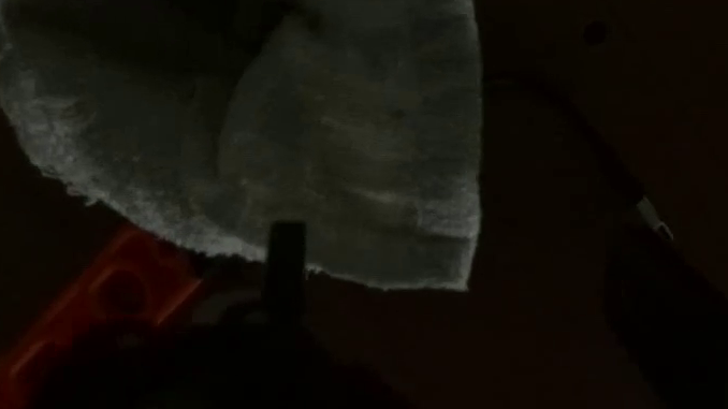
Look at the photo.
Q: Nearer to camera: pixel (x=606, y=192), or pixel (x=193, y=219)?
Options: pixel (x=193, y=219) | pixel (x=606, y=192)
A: pixel (x=193, y=219)
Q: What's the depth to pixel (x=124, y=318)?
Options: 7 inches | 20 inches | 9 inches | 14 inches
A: 14 inches
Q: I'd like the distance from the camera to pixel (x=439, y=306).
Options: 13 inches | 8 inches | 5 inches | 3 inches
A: 13 inches
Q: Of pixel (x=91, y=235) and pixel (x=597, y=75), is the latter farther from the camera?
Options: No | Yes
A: No
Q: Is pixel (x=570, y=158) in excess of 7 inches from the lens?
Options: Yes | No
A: Yes
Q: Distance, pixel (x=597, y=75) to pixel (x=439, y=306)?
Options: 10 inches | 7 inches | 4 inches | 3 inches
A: 4 inches
